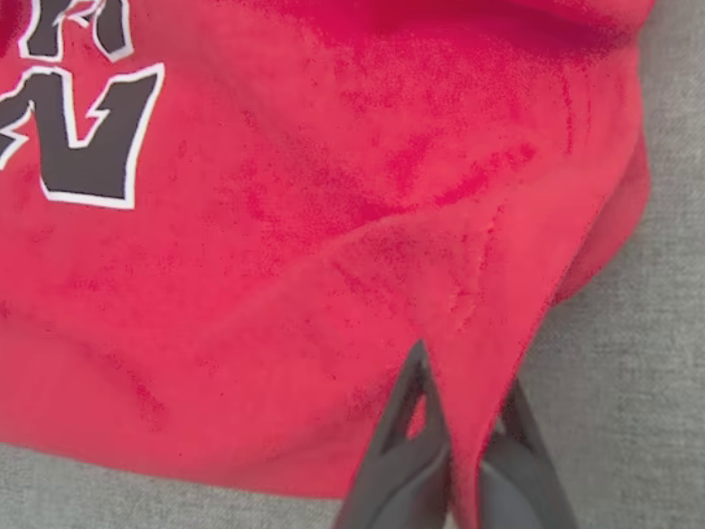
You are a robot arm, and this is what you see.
camera to the point at (630, 453) distance pls
The camera is 11.2 cm from the point at (630, 453).

So which is further, the point at (279, 13) or the point at (17, 226)?
the point at (17, 226)

Find how much deeper the point at (193, 250) is than the point at (627, 455) in this image.
Estimated 5.6 cm.

Camera-to-point at (415, 26) range?
Roughly 14.2 cm.

What's the range from the camera to the point at (279, 156)?
15.3 cm.

